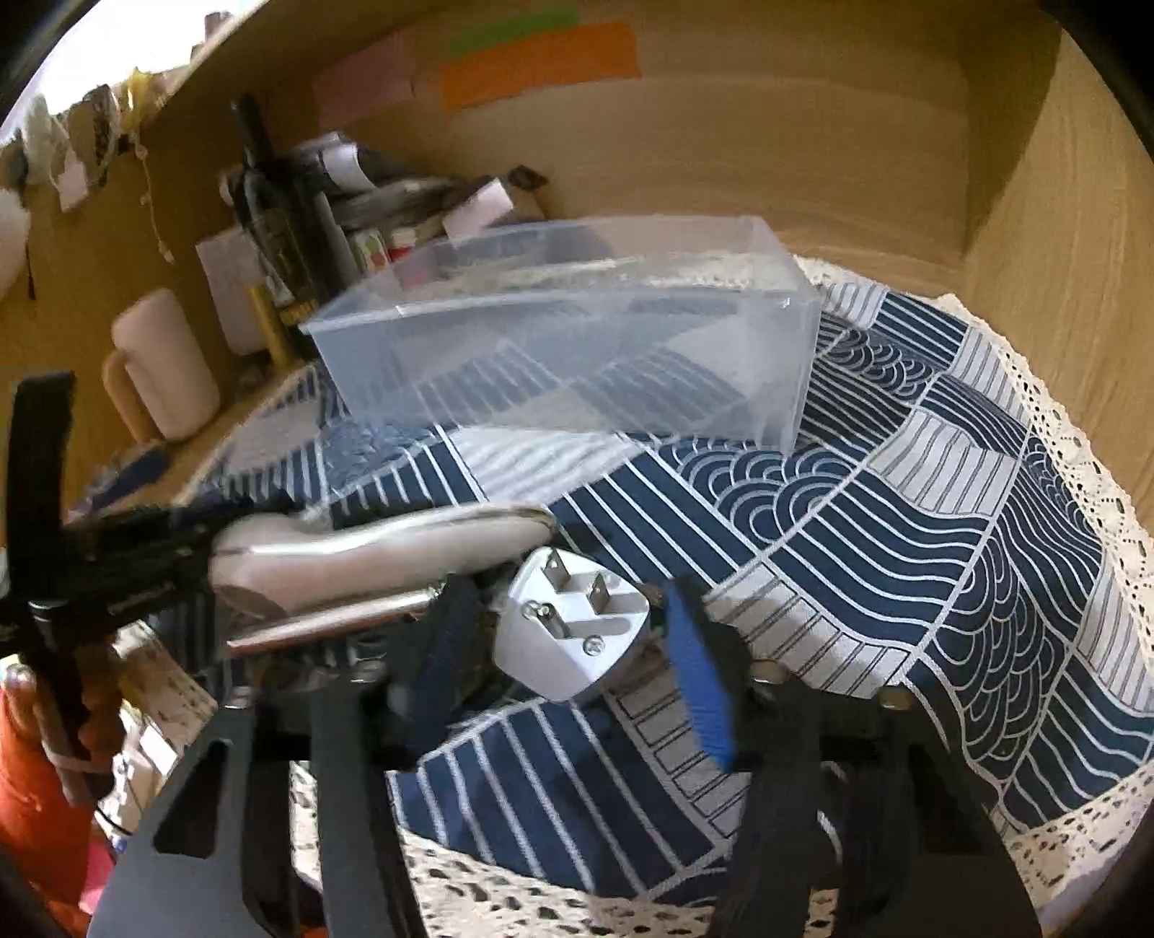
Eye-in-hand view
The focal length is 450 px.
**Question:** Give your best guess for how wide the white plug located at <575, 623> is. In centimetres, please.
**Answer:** 3.6 cm

